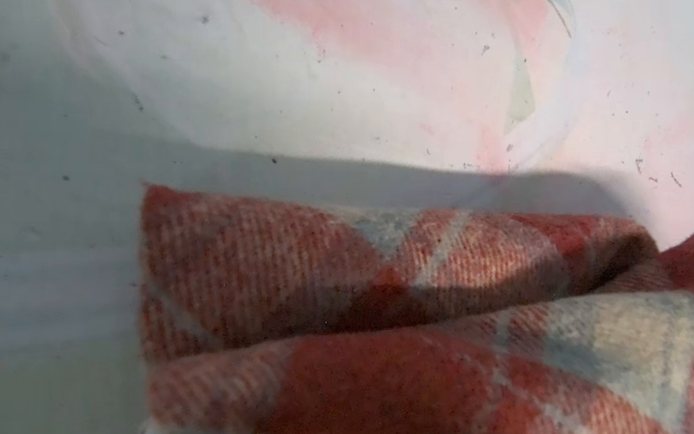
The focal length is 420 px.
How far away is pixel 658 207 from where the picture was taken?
18.6cm

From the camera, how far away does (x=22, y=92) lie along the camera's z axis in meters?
0.107

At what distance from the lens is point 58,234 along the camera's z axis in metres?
0.105

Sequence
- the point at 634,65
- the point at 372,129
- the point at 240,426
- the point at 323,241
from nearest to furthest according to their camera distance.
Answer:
the point at 240,426 < the point at 323,241 < the point at 372,129 < the point at 634,65

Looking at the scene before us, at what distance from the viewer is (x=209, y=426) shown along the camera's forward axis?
3.20 inches

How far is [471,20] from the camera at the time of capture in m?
0.156

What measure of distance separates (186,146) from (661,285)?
14.7 cm

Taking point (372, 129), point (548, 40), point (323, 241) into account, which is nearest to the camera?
point (323, 241)

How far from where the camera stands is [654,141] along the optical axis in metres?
0.191

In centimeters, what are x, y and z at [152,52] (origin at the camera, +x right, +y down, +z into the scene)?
(-4.6, -3.6, 11.7)

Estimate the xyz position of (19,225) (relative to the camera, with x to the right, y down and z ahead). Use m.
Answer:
(-0.068, 0.002, 0.103)

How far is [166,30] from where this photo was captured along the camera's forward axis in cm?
11.9

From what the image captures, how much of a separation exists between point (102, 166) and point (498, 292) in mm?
103

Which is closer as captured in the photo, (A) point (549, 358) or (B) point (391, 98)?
(A) point (549, 358)

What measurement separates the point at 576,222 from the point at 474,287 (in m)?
0.051

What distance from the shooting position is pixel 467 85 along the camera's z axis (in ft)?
0.496

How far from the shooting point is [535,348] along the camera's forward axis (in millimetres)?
93

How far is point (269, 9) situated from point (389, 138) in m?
0.047

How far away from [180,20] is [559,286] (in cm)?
12.6

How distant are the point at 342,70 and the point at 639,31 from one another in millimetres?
163

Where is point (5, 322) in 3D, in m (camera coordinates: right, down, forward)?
(-0.070, 0.021, 0.099)

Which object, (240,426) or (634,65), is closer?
(240,426)

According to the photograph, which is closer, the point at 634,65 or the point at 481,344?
the point at 481,344
